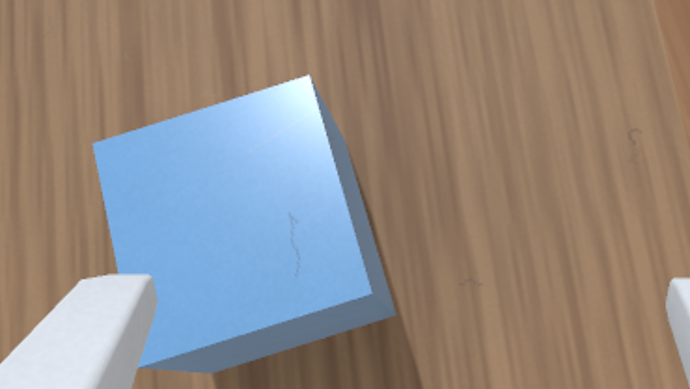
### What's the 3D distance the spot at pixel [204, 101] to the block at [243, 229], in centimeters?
5.1

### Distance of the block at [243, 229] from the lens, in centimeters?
12.7

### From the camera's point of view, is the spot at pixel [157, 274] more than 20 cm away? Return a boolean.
false

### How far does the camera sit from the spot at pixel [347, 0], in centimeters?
17.1

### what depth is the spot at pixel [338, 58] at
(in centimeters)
16.8

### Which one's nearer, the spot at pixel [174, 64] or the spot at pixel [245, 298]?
spot at pixel [245, 298]

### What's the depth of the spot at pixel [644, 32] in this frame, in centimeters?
16.0

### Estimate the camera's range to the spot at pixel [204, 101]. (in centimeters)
17.0

